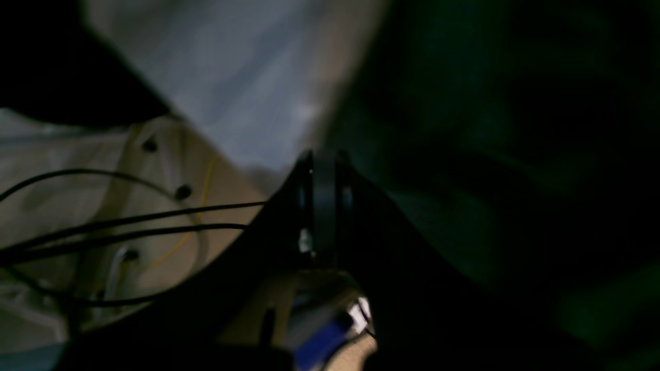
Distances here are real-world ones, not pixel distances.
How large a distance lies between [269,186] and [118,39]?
27.0 centimetres

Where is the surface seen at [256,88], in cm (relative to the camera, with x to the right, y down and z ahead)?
(-5.7, -7.4, 21.5)

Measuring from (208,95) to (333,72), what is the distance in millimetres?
121

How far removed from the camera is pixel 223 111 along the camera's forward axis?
231 mm

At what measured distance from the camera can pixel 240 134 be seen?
22.0 centimetres

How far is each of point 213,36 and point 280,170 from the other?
0.139 metres

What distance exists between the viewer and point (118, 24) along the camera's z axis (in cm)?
30.9

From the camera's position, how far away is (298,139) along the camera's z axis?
0.194 metres

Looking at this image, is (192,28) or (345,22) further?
(192,28)

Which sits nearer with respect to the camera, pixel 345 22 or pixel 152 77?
pixel 345 22

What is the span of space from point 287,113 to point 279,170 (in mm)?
41

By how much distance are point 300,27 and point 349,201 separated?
0.160 metres

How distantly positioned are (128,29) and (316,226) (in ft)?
1.137

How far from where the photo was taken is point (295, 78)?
0.198 meters

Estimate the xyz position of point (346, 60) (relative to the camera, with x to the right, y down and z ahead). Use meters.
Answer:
(0.010, -0.080, 0.179)

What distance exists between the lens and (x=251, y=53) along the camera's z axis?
0.219 metres

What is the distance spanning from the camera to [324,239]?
0.305ft

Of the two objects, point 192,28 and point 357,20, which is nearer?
point 357,20

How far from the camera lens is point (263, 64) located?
0.698 ft

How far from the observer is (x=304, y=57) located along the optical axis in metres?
0.195

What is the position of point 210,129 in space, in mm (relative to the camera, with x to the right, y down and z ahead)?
(-101, -47, 237)
